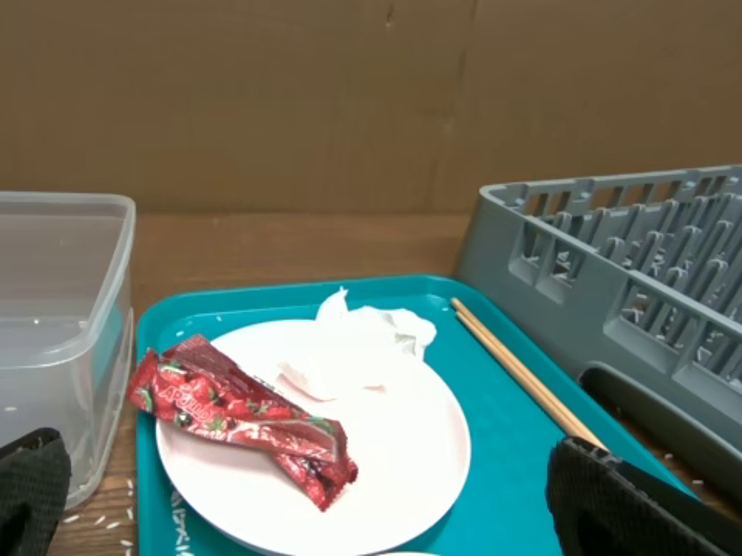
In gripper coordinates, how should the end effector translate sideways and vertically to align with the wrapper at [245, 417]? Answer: 3.5 centimetres to the left, 11.7 centimetres down
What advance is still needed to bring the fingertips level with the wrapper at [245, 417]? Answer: 14.3 centimetres
